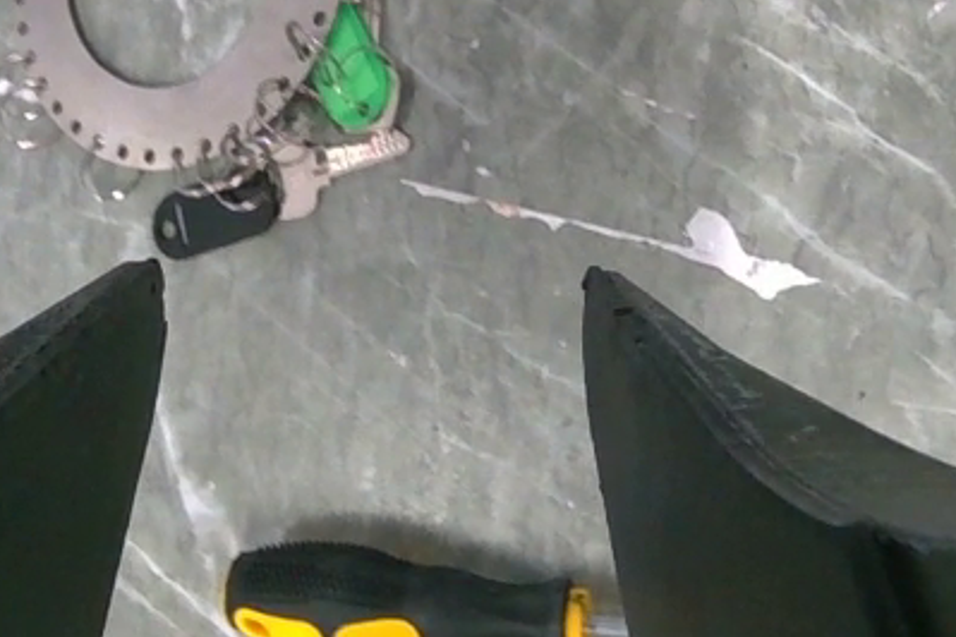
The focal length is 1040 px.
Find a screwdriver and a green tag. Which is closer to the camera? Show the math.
Screwdriver: at (327, 599), depth ≈ 27.0 cm
Green tag: at (353, 80), depth ≈ 30.5 cm
Comparison: 27.0 < 30.5
Closer: screwdriver
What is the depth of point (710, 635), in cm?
8.6
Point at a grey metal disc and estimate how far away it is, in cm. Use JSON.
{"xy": [149, 128], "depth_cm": 33.9}
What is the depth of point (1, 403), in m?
0.092
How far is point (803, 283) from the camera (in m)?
0.252
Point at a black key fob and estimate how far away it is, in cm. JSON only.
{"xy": [207, 223], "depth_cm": 32.5}
